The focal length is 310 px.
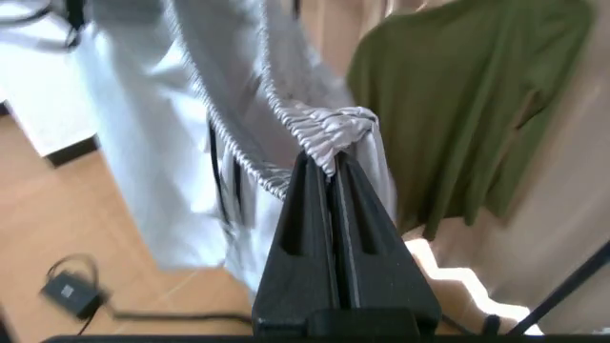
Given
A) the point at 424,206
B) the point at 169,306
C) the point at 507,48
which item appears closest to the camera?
the point at 507,48

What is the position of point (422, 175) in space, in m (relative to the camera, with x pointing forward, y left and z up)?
(0.677, -0.262, -0.011)

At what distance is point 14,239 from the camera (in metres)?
1.32

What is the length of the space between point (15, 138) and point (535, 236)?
259.8cm

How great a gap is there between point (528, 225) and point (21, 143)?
2.50 m

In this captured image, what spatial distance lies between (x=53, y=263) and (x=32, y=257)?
0.11 metres

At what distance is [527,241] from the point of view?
909mm

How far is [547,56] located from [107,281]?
4.773 ft

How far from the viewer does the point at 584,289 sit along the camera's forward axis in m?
0.65

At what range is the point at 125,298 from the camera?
111.1cm

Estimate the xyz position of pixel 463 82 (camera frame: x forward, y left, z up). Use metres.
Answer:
(0.582, -0.304, 0.167)

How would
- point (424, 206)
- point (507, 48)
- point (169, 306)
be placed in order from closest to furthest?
point (507, 48), point (424, 206), point (169, 306)

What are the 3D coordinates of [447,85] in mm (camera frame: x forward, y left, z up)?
(591, -277, 163)

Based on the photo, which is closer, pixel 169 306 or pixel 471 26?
pixel 471 26

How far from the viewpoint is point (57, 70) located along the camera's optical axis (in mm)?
1615

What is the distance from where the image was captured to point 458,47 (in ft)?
1.80

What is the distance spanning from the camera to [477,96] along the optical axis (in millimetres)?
565

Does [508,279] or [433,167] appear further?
[508,279]

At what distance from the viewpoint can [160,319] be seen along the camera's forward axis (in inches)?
41.34

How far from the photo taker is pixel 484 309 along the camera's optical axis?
97.2 centimetres

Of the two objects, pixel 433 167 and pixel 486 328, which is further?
pixel 486 328

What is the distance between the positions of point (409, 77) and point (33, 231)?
5.414 feet

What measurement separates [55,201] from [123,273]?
0.62m
